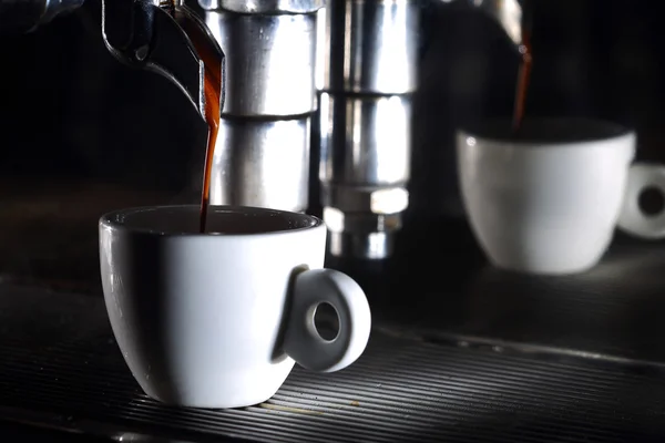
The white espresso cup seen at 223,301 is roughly 56 mm across.
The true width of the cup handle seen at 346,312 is 23 mm.
